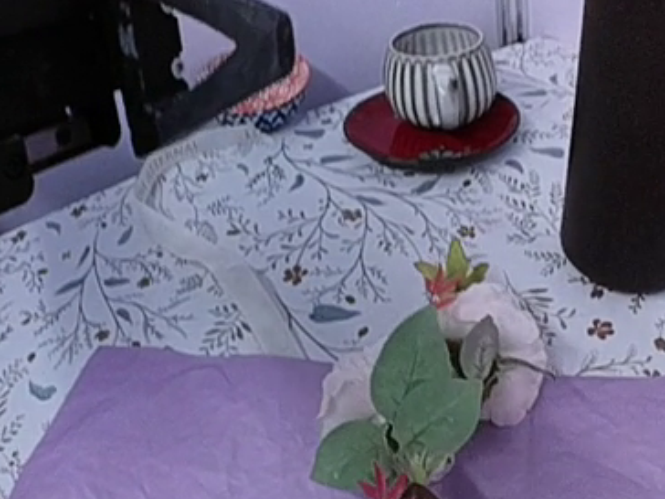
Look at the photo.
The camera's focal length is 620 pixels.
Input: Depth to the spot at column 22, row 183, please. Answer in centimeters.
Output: 16.1cm
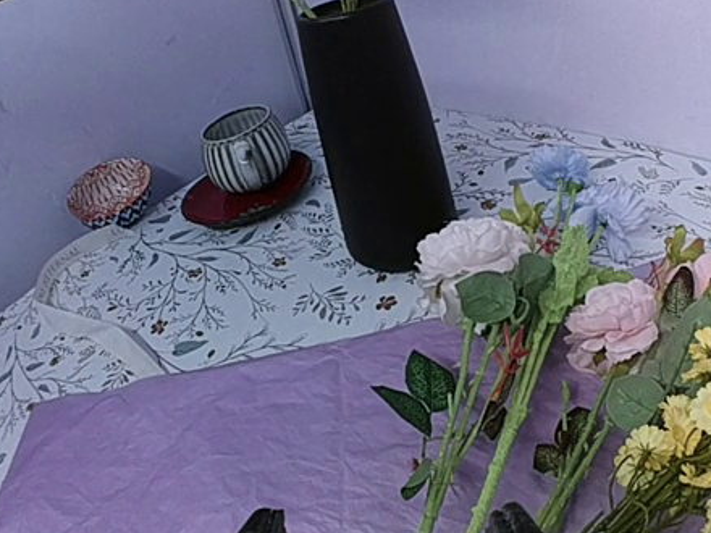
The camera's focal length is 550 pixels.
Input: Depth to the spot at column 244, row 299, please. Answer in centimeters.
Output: 47.4cm
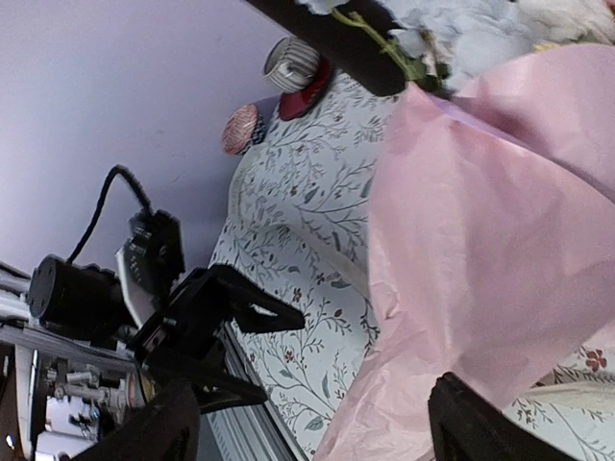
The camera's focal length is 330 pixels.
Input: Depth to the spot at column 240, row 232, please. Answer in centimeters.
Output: 60.3cm
